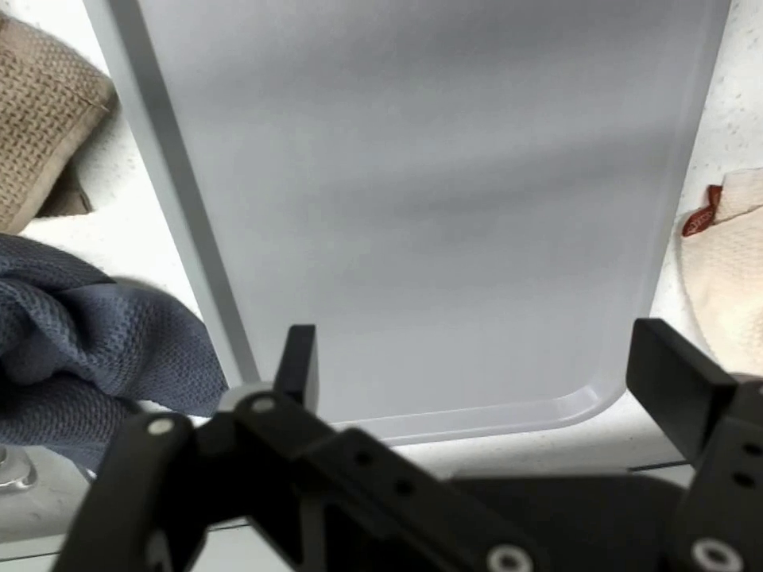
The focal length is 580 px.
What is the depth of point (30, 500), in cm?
52.9
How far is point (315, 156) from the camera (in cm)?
33.1
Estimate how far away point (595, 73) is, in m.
0.305
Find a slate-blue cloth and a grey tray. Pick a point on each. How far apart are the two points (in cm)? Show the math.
Slate-blue cloth: pixel (64, 342), depth ~ 35.8 cm
Grey tray: pixel (424, 207), depth ~ 35.3 cm
Gap in the image plane ~ 23.5 cm
Depth gap = 35.8 - 35.3 = 0.5 cm
Straight-line distance = sqrt(gap in the image plane**2 + depth gap**2) = sqrt(23.5**2 + 0.5**2) = 23.5 cm
